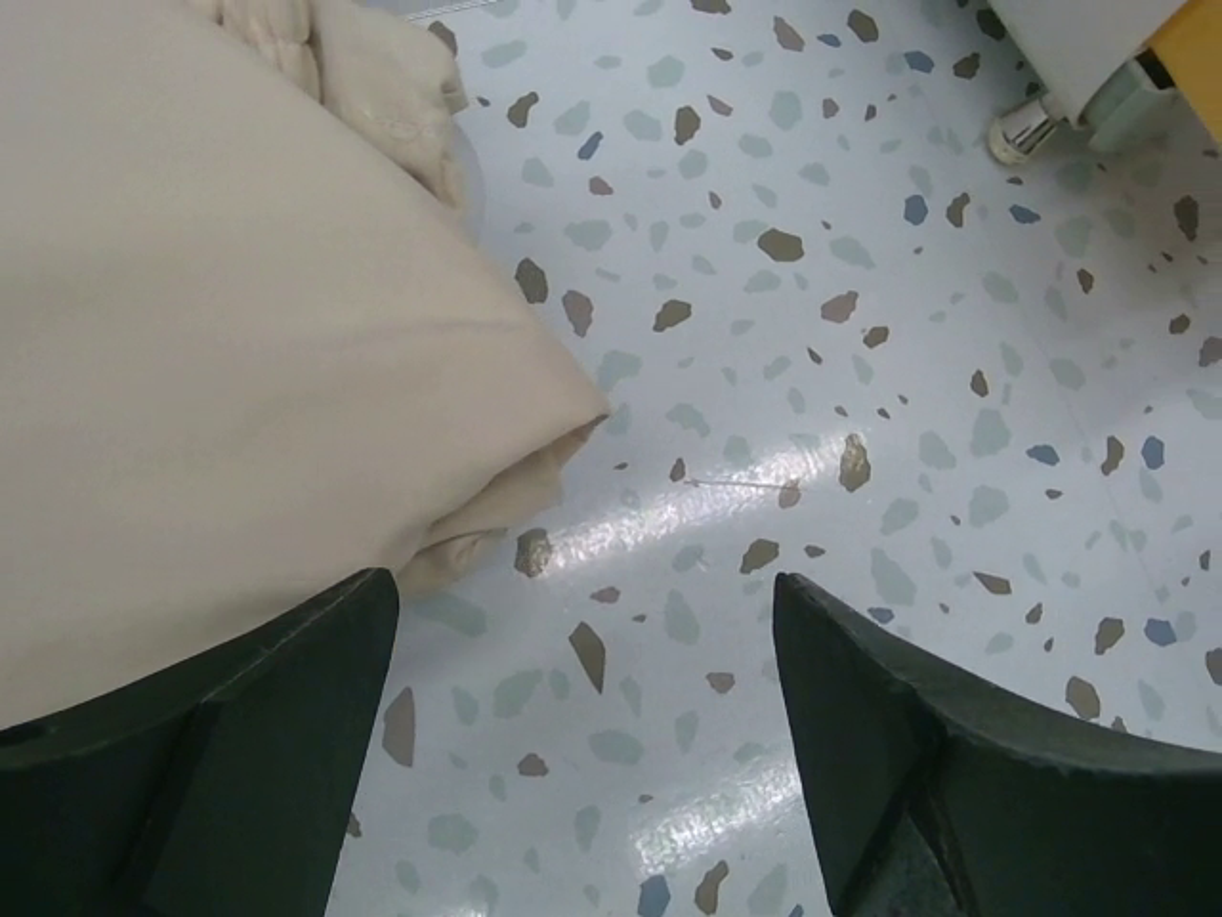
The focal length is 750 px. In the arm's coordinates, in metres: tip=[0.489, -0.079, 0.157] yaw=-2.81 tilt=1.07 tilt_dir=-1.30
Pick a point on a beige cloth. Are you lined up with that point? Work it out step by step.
Beige cloth: pixel (273, 383)
Spot straight below the gripper: (552, 609)
Gap right in the image ≈ -0.064 m
Gap up in the image ≈ 0.041 m
Image right, in the arm's axes = (cos(yaw), sin(yaw)) = (cos(-2.81), sin(-2.81)) = (-0.946, -0.326)
Image up, in the arm's axes = (-sin(yaw), cos(yaw)) = (0.326, -0.946)
Move = gap right × image right + gap up × image up = -0.064 × (-0.946, -0.326) + 0.041 × (0.326, -0.946) = (0.074, -0.018) m
Target = tip + move = (0.489, -0.079) + (0.074, -0.018) = (0.563, -0.097) m
Length of the move = √(0.074² + (-0.018)²) = 0.076 m
Lined up (within 0.02 m)? 0.076 ≥ 0.02, so no
